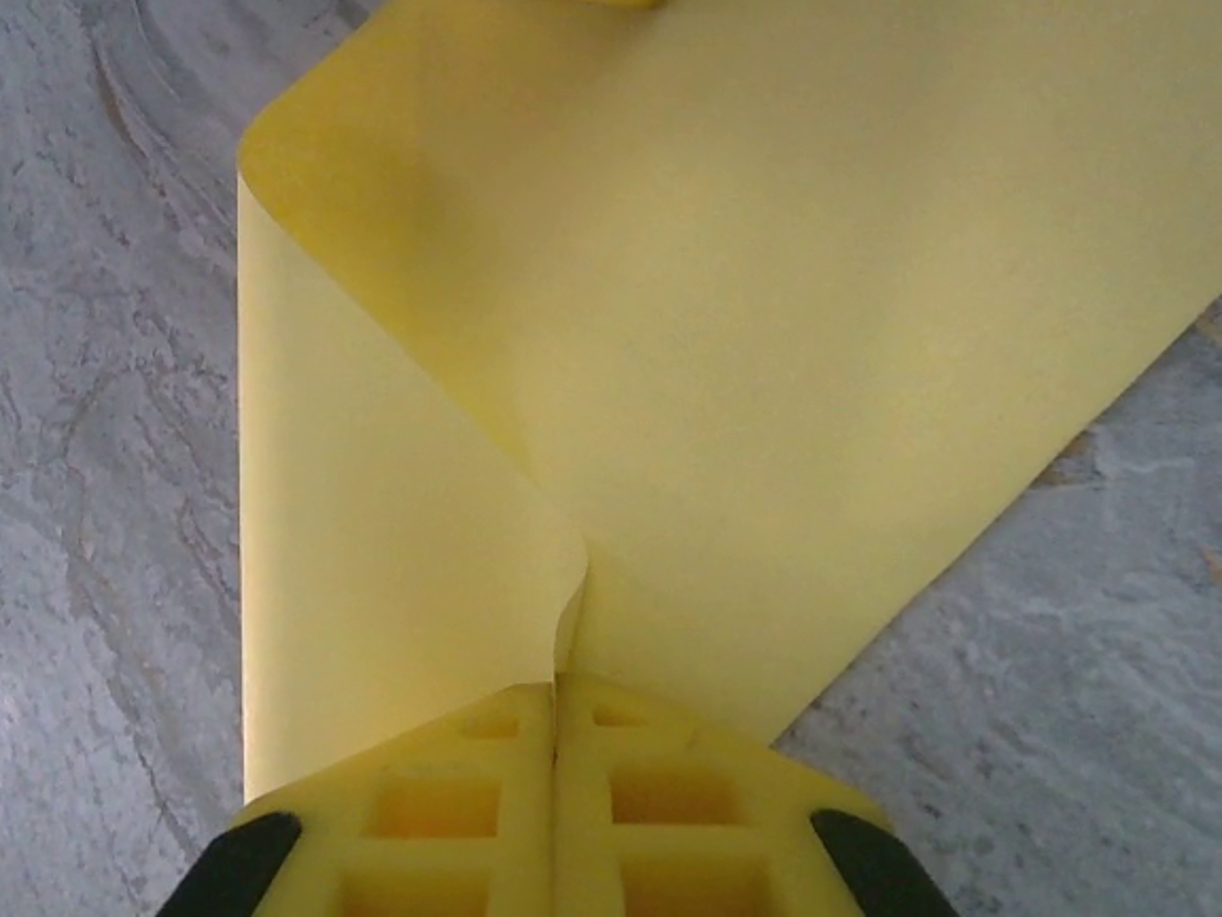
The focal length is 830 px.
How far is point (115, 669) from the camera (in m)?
0.128
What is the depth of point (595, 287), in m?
0.097
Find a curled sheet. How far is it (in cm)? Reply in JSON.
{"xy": [716, 300], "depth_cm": 9.1}
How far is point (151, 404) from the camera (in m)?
0.129
